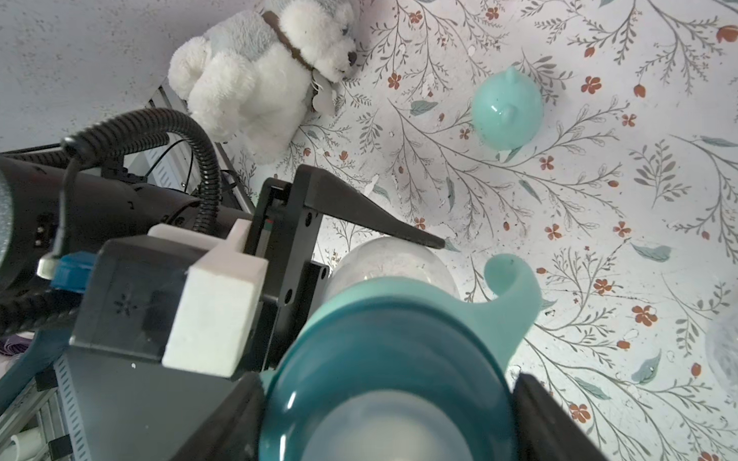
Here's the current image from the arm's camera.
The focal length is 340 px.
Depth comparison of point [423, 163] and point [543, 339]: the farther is point [423, 163].
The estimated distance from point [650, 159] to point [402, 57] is 272 millimetres.
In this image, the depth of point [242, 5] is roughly 567 millimetres.
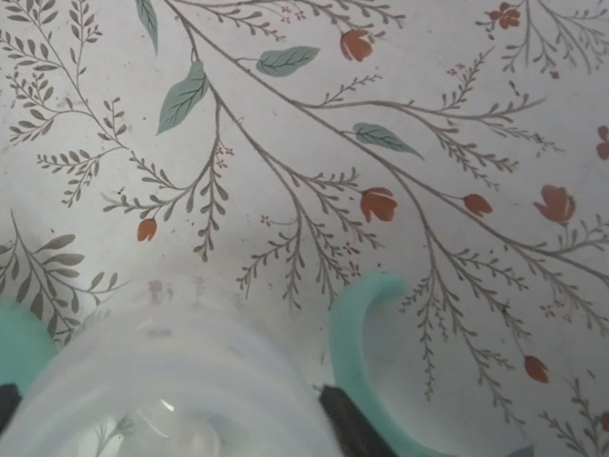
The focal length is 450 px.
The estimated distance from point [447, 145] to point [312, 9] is 88 millimetres.
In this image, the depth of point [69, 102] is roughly 194 millimetres.
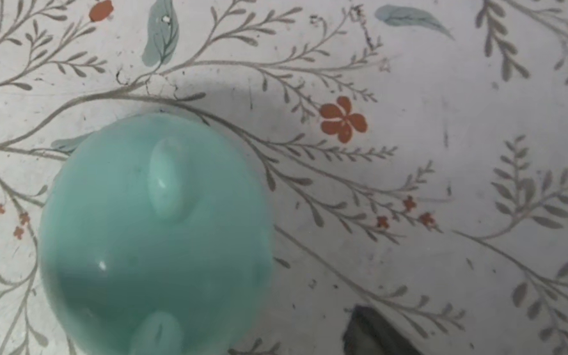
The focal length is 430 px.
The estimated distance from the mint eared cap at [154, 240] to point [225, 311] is 23 millimetres.
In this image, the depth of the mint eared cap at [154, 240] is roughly 95 millimetres.
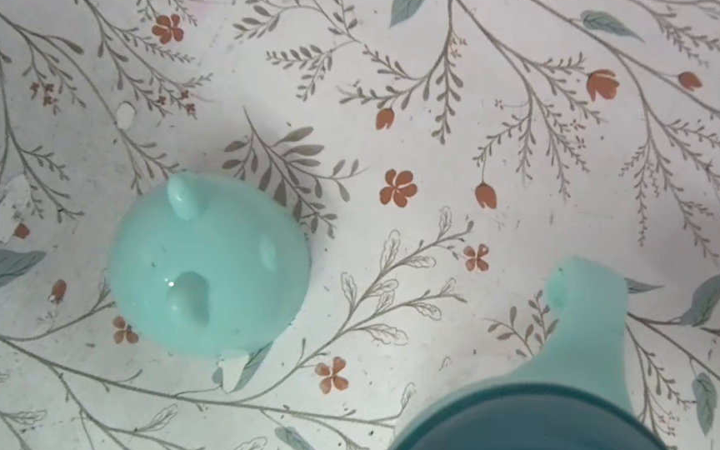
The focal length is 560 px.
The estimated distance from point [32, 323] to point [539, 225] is 217 millimetres.
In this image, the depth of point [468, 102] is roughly 256 millimetres.
